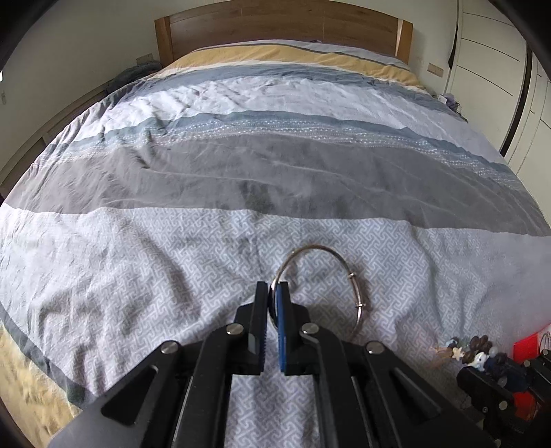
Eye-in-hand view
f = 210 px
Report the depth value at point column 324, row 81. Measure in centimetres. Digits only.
52.1
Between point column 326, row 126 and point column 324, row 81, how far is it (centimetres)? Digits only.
38.2
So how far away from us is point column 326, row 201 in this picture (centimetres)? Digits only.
18.6
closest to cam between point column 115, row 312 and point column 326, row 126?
point column 115, row 312
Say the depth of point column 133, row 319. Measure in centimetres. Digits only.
11.8
